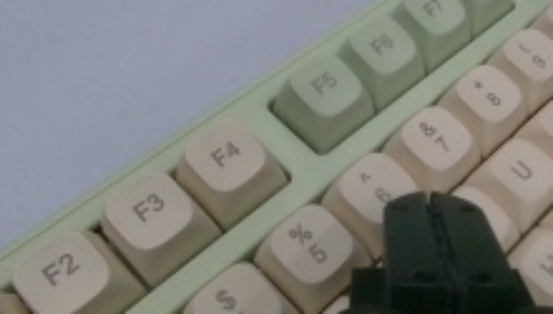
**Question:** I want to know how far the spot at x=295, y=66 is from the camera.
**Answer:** 14.2 cm

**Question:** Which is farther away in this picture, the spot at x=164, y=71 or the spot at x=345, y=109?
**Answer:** the spot at x=164, y=71

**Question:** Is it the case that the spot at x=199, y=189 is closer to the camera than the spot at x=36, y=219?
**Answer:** yes

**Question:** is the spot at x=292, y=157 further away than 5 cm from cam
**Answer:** yes

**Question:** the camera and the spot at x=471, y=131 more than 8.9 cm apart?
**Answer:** yes

